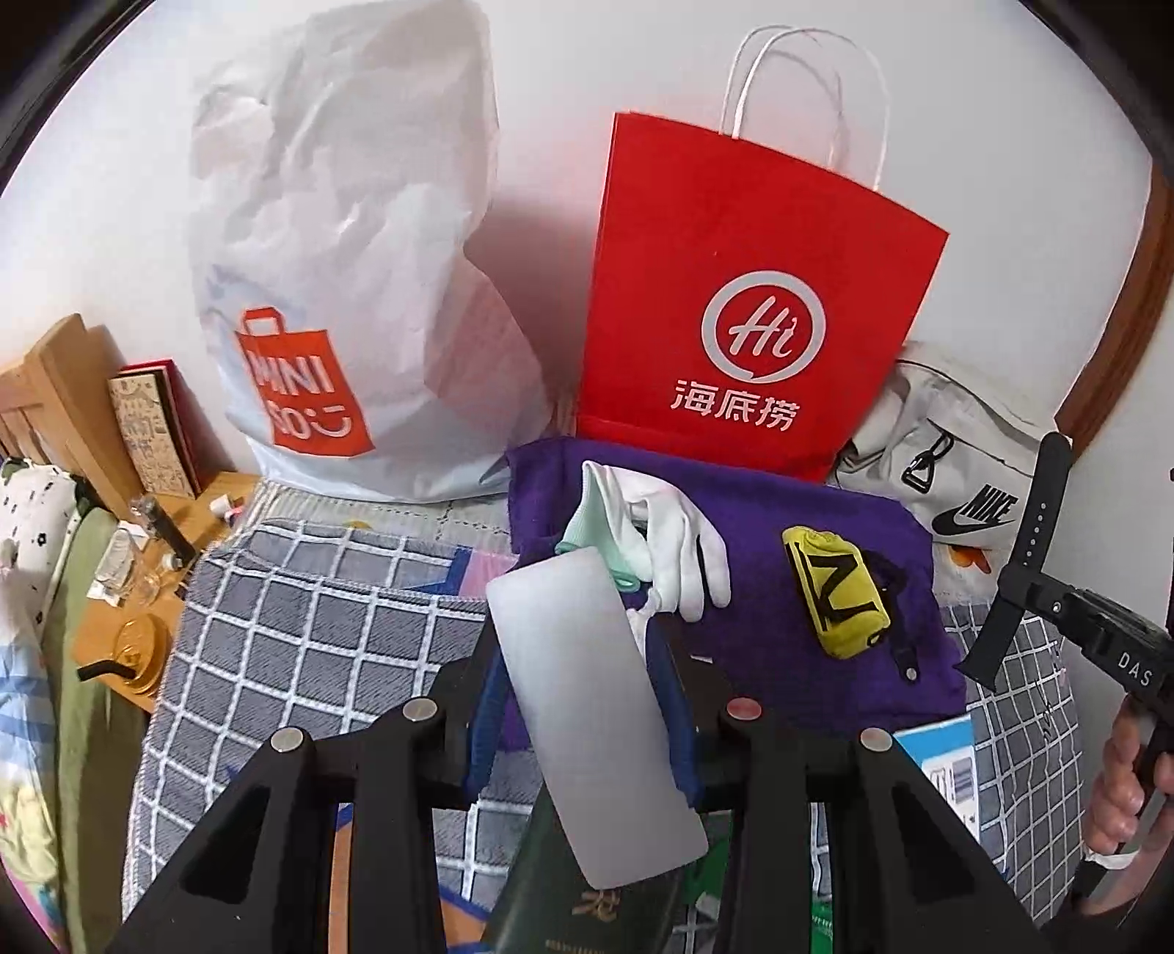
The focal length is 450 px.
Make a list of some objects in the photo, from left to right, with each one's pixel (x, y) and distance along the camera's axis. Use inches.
1. red paper bag: [299, 379]; 7.9 in
2. white glove: [657, 530]; 10.9 in
3. red paper bag: [751, 304]; 9.7 in
4. purple cloth: [765, 643]; 11.3 in
5. yellow black pouch: [848, 613]; 11.2 in

